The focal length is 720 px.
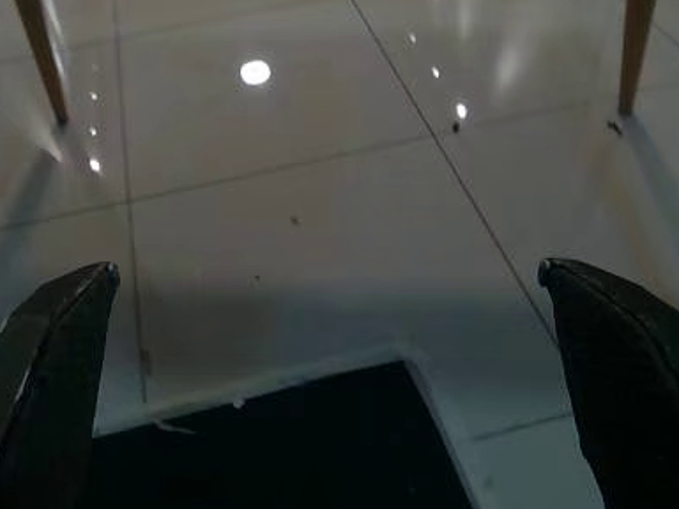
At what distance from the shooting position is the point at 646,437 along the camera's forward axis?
8.6cm

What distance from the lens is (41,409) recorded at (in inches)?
3.02

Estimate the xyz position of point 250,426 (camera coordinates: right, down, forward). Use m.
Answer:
(-0.118, 0.223, 0.960)

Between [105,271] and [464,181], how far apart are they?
1166 mm

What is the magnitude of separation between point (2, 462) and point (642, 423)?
0.068 metres

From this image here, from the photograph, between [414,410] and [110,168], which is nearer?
[414,410]

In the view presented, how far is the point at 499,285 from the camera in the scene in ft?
3.629

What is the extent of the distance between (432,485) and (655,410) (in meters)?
0.872

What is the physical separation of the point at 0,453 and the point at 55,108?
1.418 m

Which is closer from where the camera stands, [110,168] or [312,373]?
[312,373]

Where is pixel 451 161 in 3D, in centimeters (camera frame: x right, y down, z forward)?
(19.6, -16.4, 128.0)

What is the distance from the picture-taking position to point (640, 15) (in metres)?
1.136

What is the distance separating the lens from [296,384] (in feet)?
3.276

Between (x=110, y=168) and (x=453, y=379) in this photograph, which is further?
(x=110, y=168)

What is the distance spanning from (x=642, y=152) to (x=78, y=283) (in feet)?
4.336

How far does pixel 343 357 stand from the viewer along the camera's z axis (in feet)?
3.364

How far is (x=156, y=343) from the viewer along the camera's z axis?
104.4cm

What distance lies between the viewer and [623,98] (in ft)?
4.296

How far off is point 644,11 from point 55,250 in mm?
1013

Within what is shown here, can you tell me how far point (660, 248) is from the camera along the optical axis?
114.6 cm

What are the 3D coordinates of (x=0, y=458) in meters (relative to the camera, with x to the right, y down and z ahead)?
(-0.032, 0.019, 0.068)
